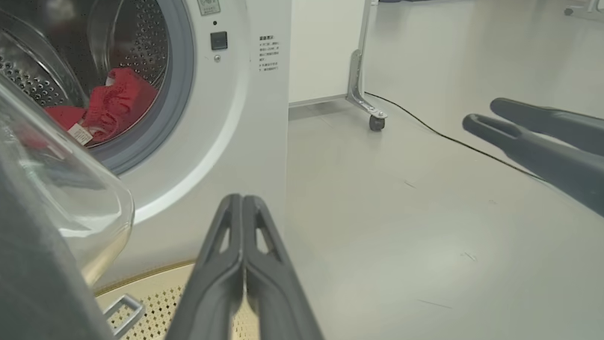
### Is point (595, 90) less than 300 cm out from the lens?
yep

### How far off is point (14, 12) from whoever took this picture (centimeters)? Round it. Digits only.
52

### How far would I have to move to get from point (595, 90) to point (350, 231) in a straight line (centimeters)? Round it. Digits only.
144

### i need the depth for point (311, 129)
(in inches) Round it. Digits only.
47

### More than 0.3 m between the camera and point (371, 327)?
yep

